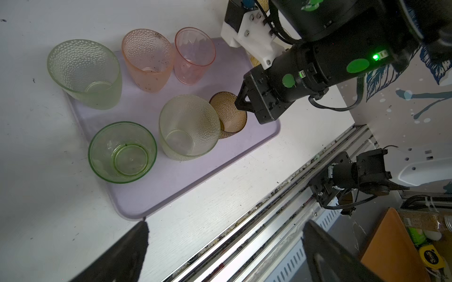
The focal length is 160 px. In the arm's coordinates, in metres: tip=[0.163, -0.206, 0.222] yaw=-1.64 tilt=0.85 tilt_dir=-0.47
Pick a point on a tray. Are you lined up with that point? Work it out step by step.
Tray: at (195, 180)
Spot straight below the gripper: (173, 204)
Offset right in the image: about 0.036 m
Offset up in the image: about 0.039 m
Image right, in the arm's axes = (cos(yaw), sin(yaw)) = (cos(-1.64), sin(-1.64)) = (-0.069, -0.998)
Image up, in the arm's axes = (-sin(yaw), cos(yaw)) = (0.998, -0.069)
Move = offset right * image right + offset up * image up = 0.036 * (-0.069, -0.998) + 0.039 * (0.998, -0.069) = (0.036, -0.039) m
Target = tip + move = (0.163, -0.206) + (0.036, -0.039) = (0.199, -0.245) m
Distance to move = sqrt(0.036^2 + (-0.039)^2) = 0.053 m
Lined up (within 0.02 m)? 0.053 >= 0.02, so no
